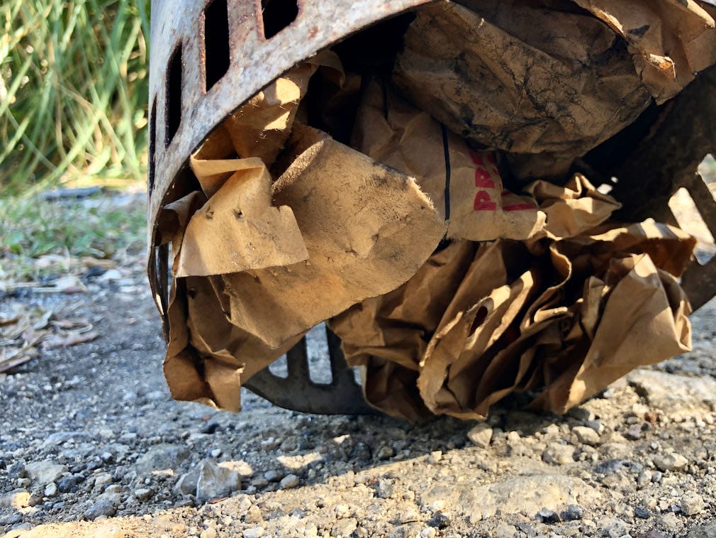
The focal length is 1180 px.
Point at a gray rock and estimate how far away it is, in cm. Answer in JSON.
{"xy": [515, 494], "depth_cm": 32.8}
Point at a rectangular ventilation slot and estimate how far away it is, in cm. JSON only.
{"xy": [174, 94], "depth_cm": 30.3}
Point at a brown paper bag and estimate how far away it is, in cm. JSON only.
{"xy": [523, 321], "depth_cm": 35.7}
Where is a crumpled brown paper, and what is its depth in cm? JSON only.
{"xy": [442, 204], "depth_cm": 32.4}
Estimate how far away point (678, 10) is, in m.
0.303
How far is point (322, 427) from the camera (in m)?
0.389
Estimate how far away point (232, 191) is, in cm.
28.7
